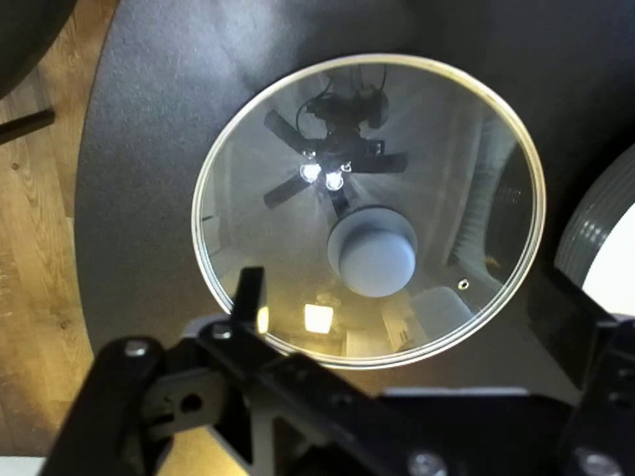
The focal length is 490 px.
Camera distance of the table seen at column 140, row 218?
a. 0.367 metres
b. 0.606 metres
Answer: a. 0.367 metres
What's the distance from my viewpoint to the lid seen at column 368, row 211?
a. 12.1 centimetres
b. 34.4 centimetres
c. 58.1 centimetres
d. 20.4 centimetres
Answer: b. 34.4 centimetres
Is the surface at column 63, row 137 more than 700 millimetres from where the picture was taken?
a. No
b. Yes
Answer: b. Yes
